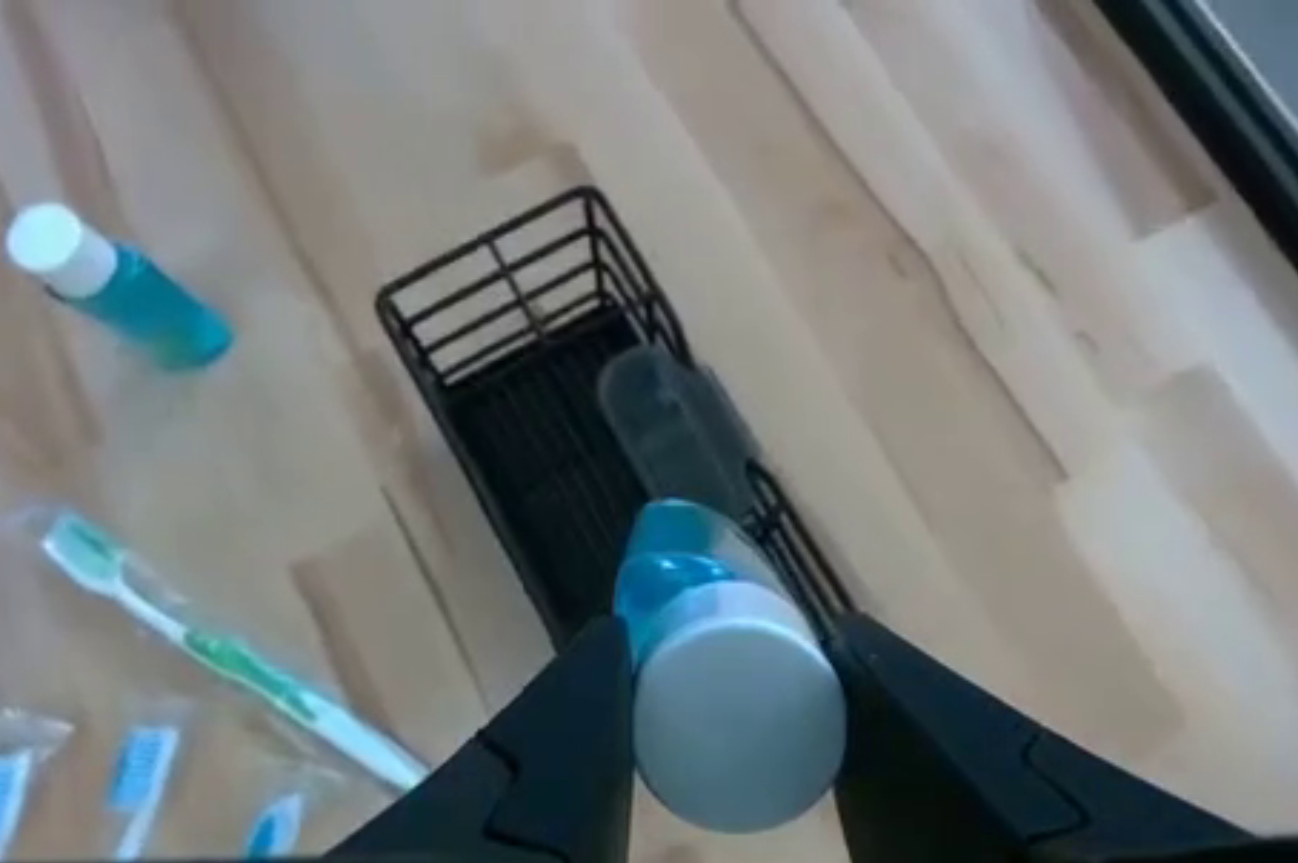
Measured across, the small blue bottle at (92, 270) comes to 2.6 centimetres.
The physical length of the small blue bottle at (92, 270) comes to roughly 8.8 centimetres.
